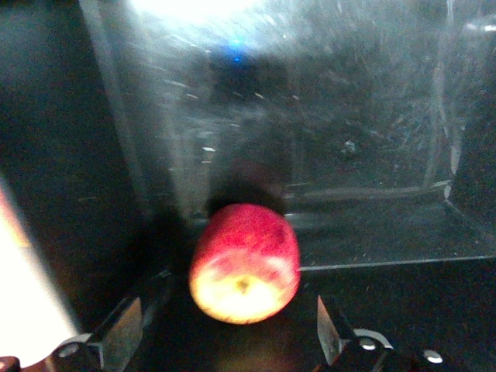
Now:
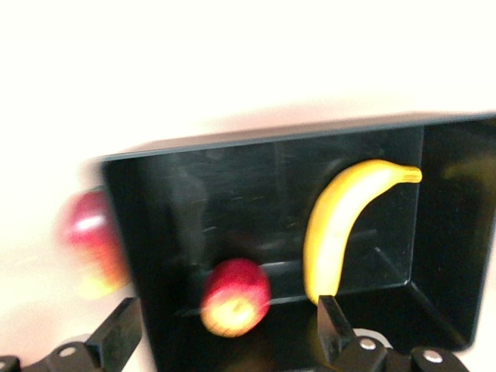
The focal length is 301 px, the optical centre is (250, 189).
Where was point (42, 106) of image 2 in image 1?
out of view
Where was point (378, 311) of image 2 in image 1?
[467, 297]
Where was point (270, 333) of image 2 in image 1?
[295, 320]
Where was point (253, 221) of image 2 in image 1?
[280, 143]
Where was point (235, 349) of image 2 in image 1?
[241, 342]
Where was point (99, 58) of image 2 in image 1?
out of view
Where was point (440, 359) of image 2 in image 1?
on the gripper
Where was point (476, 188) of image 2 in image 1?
out of view
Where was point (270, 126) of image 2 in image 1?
out of view
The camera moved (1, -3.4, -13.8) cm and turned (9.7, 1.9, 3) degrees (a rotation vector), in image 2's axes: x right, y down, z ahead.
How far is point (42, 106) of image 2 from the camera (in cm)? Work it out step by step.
In image 1: out of view, so can't triangulate
Depth by eye ≈ 28.6 cm
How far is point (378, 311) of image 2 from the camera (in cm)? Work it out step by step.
In image 1: (467, 297)
Lens distortion: small
Without the rotation = (467, 297) rotated by (-9.7, -1.9, -3) degrees = (475, 343)
Disparity in x = 475 − 378 = 97 px
Pixels from centre = 475 − 250 = 225 px
Depth = (focal length × move right − pixels from centre × move ahead) / disparity = (301 × 1 − 225 × (-13.8)) / 97 = (301 − (-3105)) / 97 = 3406 / 97 = 35.1 cm
